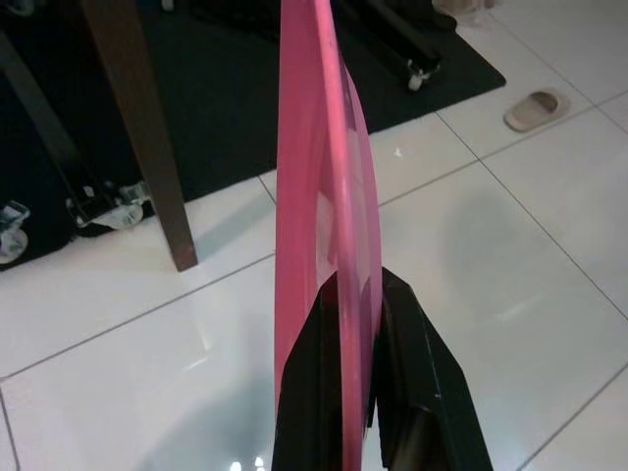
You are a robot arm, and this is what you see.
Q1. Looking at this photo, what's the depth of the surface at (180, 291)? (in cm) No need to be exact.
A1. 73 centimeters.

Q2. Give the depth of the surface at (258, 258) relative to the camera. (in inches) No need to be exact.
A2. 31 inches.

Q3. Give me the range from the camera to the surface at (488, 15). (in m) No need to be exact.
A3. 1.38 meters.

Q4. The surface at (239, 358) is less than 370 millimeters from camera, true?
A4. No.

